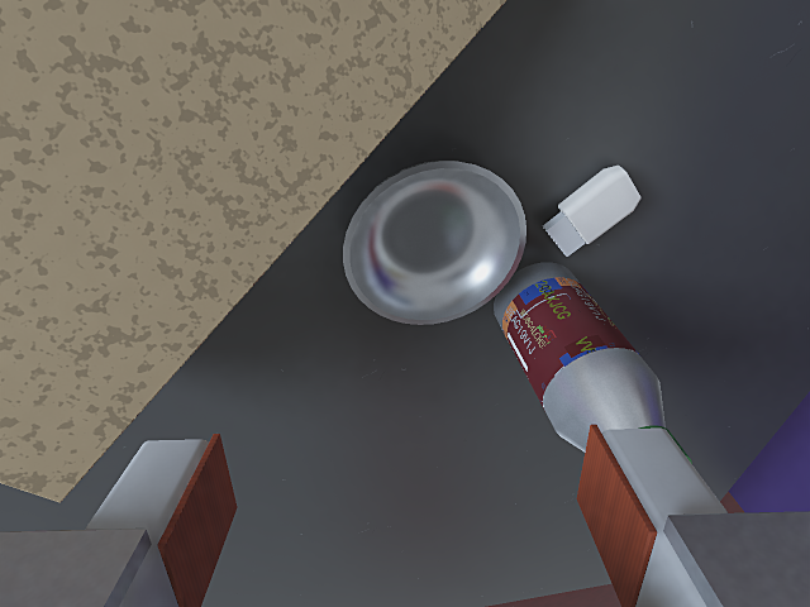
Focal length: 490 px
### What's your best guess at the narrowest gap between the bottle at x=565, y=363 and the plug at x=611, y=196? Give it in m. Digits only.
0.01

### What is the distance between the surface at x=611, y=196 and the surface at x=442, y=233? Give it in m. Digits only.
0.08

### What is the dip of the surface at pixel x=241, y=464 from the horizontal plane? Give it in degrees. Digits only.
0

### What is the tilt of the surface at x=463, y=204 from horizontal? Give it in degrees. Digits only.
7

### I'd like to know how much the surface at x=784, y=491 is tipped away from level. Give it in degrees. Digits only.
90

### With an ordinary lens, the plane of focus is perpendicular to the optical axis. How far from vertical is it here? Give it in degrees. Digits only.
51

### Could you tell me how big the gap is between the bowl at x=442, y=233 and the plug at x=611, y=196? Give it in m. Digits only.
0.02

